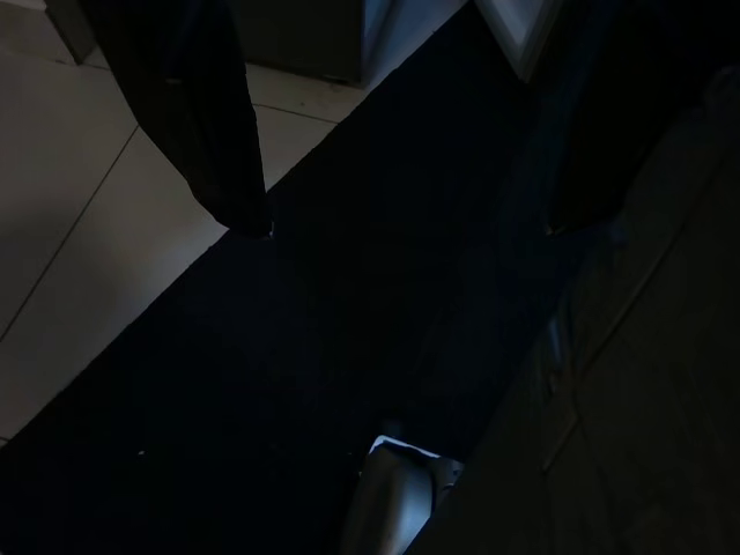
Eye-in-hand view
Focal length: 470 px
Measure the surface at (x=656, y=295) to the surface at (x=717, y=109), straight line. ~3.7 cm
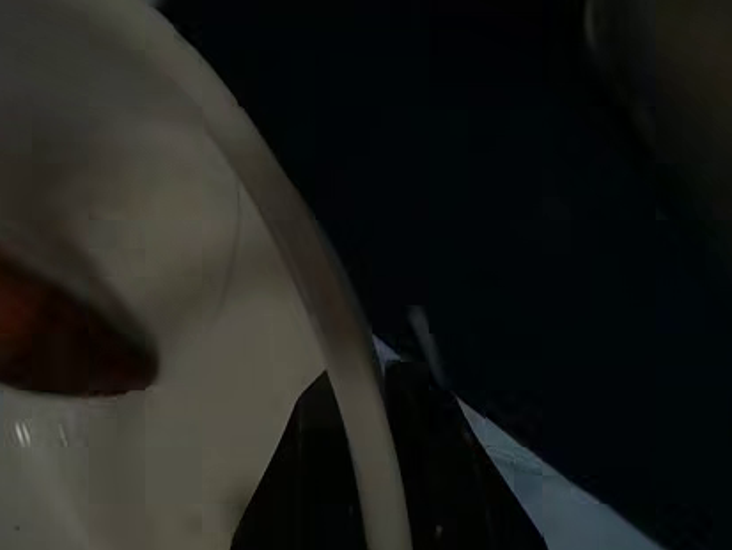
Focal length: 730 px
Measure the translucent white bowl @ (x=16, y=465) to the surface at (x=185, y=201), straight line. ~8.4 cm
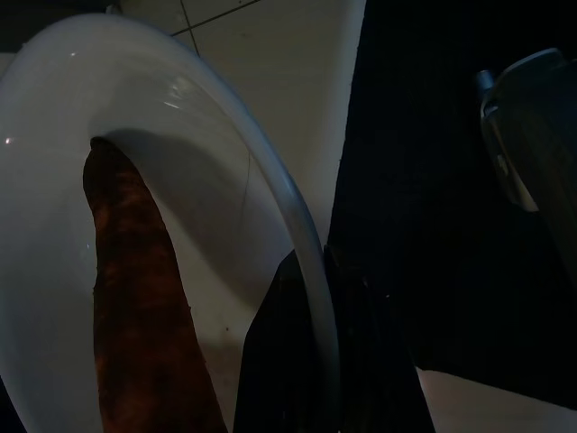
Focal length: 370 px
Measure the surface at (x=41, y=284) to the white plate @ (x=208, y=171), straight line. ~10.6 cm
